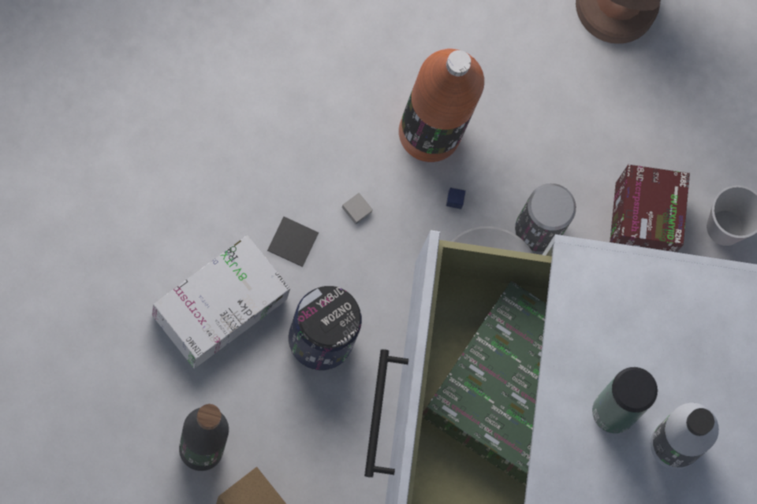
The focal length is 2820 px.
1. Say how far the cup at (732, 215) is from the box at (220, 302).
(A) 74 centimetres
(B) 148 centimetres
A
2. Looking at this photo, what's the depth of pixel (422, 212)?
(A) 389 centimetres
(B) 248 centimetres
A
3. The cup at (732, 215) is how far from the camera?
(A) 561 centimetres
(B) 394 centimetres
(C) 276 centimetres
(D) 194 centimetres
B
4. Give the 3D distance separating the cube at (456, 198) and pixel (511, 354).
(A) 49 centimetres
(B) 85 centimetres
A
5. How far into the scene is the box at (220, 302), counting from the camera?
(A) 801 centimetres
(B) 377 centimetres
B
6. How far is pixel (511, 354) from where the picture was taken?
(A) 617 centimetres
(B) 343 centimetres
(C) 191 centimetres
B
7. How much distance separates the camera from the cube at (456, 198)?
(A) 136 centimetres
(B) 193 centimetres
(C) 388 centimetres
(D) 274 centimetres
C
